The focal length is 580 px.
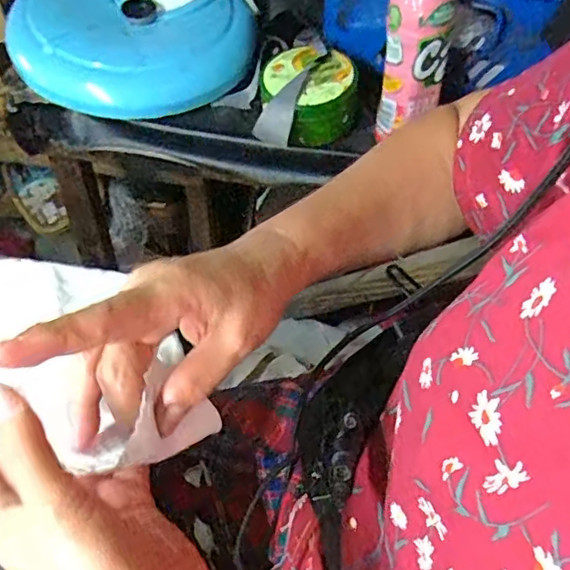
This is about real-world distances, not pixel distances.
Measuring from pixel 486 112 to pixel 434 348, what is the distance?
156mm

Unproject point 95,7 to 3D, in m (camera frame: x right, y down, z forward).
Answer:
(-0.218, -0.319, 0.689)

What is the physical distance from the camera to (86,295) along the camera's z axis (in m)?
0.410

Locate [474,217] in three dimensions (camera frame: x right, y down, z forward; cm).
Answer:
(11.7, -4.1, 36.1)

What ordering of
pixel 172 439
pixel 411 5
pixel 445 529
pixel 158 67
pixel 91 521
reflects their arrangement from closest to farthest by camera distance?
pixel 91 521
pixel 445 529
pixel 172 439
pixel 411 5
pixel 158 67

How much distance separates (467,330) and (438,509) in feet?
0.275

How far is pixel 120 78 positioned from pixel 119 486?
0.502m

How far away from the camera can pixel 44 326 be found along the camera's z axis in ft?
0.718

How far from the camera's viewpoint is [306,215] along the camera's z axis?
1.137ft

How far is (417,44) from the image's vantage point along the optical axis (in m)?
0.533

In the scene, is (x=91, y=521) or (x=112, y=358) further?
(x=112, y=358)

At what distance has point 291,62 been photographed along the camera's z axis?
0.634m

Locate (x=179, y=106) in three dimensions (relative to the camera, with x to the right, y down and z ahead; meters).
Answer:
(-0.118, -0.200, 0.663)

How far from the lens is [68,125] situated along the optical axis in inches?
27.72

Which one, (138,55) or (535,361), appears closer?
(535,361)

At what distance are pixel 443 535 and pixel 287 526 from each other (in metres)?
0.206

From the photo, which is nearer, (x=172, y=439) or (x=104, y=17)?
(x=172, y=439)

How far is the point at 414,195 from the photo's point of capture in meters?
0.380

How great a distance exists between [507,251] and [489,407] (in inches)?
3.15

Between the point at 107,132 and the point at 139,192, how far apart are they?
0.404 metres

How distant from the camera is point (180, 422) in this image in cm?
27.4

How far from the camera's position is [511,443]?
0.216 metres

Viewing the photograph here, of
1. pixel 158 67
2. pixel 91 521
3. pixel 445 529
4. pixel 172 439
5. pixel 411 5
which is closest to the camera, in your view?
pixel 91 521
